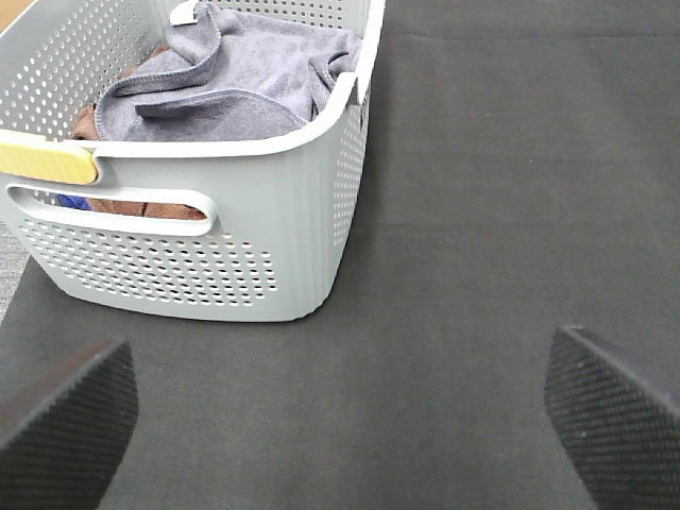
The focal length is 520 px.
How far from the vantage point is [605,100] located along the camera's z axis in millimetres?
580

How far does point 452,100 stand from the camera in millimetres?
590

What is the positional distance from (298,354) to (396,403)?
81mm

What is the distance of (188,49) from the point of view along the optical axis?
20.15 inches

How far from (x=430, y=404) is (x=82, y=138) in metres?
0.357

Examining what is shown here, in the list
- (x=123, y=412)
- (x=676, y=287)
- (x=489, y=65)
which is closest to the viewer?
(x=123, y=412)

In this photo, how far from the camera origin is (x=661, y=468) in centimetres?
8.3

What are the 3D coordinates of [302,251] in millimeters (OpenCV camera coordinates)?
(-24, 13, 343)

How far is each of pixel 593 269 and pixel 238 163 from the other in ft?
1.052

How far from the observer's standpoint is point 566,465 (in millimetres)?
342

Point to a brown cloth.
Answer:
(143,207)

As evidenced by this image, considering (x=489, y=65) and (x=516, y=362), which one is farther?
(x=489, y=65)

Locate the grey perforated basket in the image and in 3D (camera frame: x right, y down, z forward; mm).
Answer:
(256, 250), at (-52, 12, 331)

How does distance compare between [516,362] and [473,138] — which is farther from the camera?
[473,138]

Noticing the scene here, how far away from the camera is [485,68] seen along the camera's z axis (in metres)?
0.627

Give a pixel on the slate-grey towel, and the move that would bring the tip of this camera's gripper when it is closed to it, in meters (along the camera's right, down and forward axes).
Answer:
[239, 80], offset (-0.095, -0.178, 0.386)

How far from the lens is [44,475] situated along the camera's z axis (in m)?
0.086

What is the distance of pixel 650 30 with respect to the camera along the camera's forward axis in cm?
66.8

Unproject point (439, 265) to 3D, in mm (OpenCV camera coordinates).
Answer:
(86, 28, 446)

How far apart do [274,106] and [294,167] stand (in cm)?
18.6
